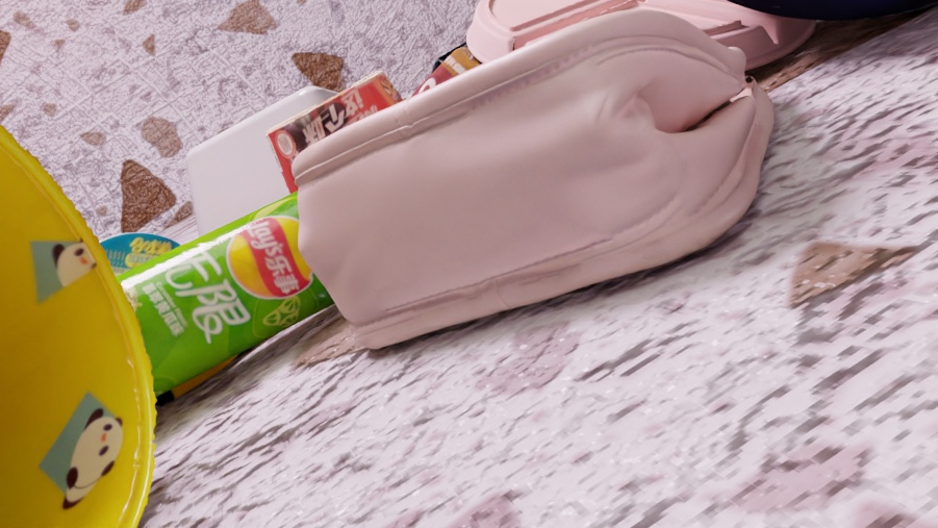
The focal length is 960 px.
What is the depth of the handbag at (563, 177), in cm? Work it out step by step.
Edges: (315, 272), (760, 86)
Physical size ≈ 22.9 cm
Size in pixels = √((760 - 315)² + (272 - 86)²) = 482 px
Depth = focal length · physical size / size in pixels = 960 · 22.9 / 482 = 45.6 cm
